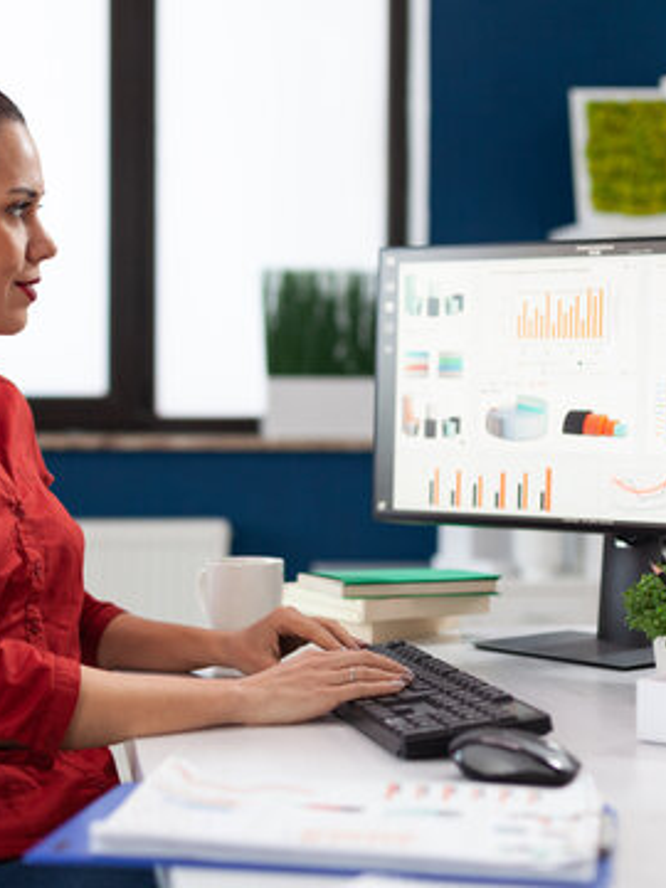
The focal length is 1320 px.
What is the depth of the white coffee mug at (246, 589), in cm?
151.9
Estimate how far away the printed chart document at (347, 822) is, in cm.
81.1
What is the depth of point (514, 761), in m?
0.94
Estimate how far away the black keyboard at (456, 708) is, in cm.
111.9
